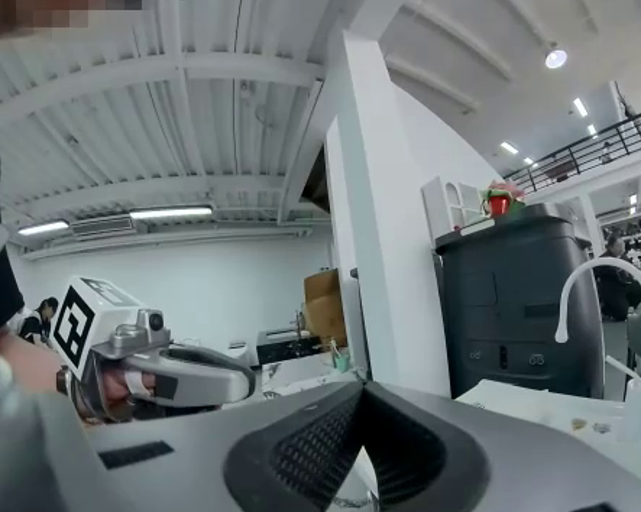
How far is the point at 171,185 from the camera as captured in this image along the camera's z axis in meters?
2.85

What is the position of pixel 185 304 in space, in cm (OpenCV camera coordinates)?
(-257.2, 86.2, 389.9)

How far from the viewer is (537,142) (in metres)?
3.61

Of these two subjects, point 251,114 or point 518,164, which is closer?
point 251,114

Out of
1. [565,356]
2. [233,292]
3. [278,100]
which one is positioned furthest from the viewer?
[233,292]

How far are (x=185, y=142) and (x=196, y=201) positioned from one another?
1260mm

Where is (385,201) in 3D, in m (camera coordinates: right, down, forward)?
(0.239, -0.208, 0.786)

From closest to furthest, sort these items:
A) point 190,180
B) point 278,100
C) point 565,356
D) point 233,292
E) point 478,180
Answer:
point 565,356 → point 278,100 → point 478,180 → point 190,180 → point 233,292

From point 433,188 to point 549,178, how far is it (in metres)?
4.77

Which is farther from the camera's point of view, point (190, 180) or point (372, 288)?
point (190, 180)

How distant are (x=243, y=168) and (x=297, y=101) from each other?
1337 millimetres

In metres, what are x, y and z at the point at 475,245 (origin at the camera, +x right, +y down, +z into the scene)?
(0.560, -0.049, 0.669)

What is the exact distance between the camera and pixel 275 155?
2749mm

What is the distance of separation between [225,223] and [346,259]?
10.926 ft

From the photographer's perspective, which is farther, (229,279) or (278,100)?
(229,279)

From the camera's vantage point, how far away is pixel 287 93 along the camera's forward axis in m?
1.83

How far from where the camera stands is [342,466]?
0.07 meters

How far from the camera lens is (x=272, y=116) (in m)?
2.10

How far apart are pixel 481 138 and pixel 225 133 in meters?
5.64

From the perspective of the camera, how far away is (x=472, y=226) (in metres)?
0.62

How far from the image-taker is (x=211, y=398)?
0.15 metres

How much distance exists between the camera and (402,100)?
8.078 ft

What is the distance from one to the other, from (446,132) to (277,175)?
2544 millimetres
